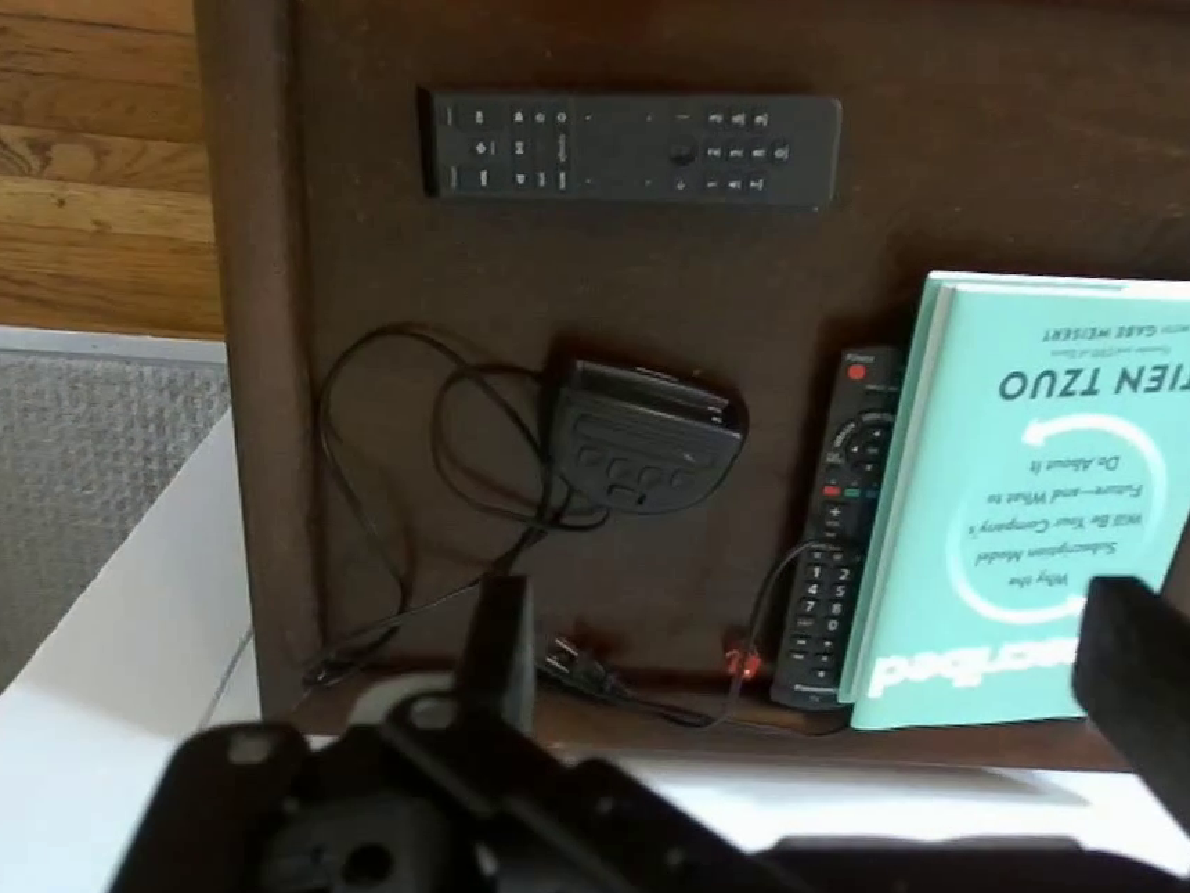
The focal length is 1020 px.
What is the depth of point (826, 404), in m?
0.516
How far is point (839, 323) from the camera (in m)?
0.494
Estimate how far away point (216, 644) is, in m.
0.683
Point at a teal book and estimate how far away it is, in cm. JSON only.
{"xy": [1071, 382], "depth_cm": 46.4}
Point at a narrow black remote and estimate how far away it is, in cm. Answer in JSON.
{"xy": [536, 143], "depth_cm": 43.4}
